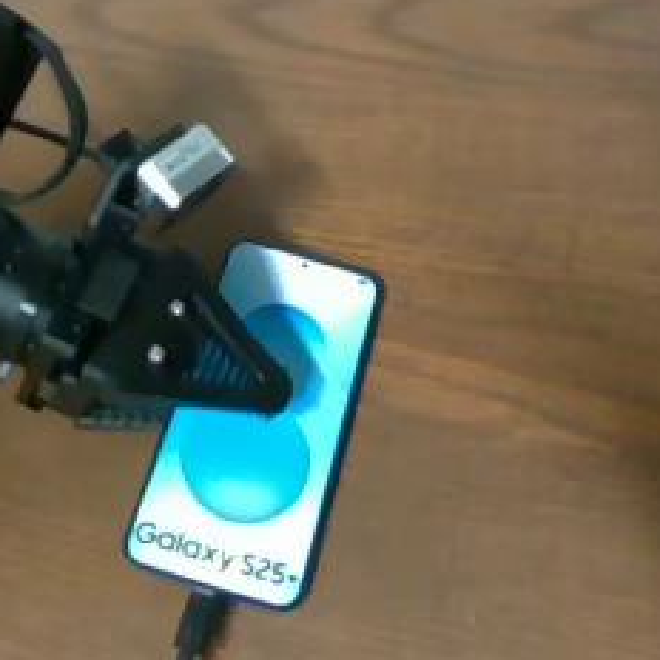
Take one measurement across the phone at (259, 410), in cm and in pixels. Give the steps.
Physical size ≈ 16.0 cm
Endpoints: (211, 587), (303, 255)
Apparent size = sqrt((303 - 211)^2 + (587 - 255)^2) = 345 px
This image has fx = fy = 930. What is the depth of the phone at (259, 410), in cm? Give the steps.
Depth = focal length * physical size / apparent size = 930 * 16.0 / 345 = 43.1 cm
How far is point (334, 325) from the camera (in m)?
0.432
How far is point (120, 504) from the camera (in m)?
0.418
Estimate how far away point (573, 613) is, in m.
0.351
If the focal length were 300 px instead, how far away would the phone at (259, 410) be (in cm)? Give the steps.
Depth = focal length * physical size / apparent size = 300 * 16.0 / 345 = 13.9 cm
